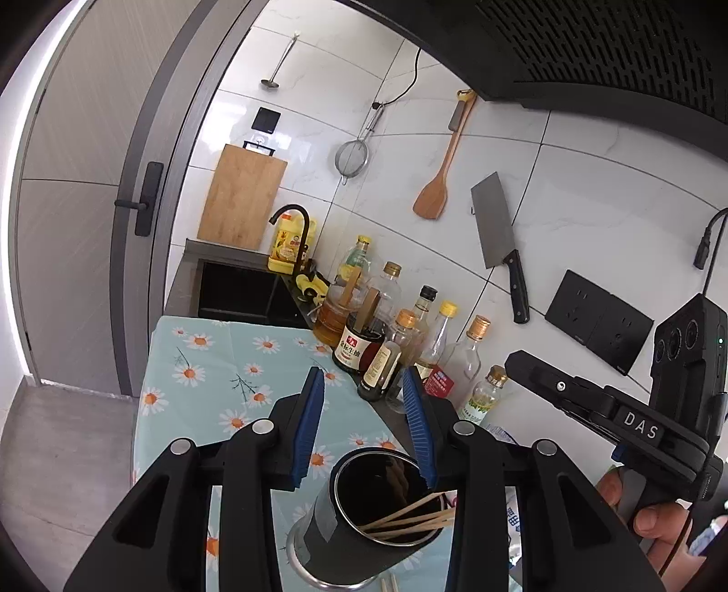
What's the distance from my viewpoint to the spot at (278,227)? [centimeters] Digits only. 102.0
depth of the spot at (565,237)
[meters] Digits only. 0.366
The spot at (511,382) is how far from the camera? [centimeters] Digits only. 42.6
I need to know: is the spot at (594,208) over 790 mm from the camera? No.
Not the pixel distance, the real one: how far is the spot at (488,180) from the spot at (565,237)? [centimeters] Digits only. 19.7
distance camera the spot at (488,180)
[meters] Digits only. 0.480
